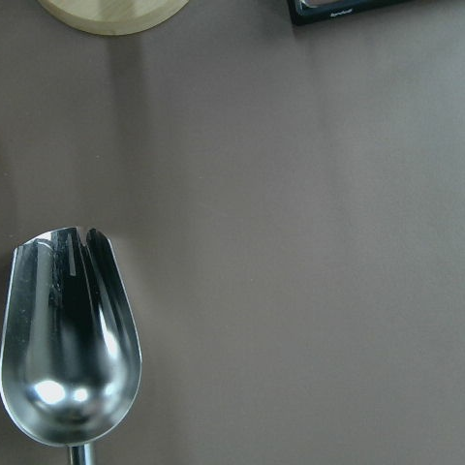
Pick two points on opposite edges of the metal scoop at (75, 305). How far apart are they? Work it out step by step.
Actual size ≈ 14.7 cm
Edges: (63, 445), (82, 228)
Size in the image = sqrt((82 - 63)^2 + (445 - 228)^2) = 218 px
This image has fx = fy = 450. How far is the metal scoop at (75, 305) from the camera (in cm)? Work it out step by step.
Distance = focal length * actual size / size in the image = 450 * 14.7 / 218 = 30.3 cm
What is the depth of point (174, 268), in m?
0.337
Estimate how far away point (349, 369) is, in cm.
33.4
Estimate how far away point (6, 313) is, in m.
0.310
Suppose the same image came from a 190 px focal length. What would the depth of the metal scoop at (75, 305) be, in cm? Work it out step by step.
Distance = focal length * actual size / size in the image = 190 * 14.7 / 218 = 12.8 cm
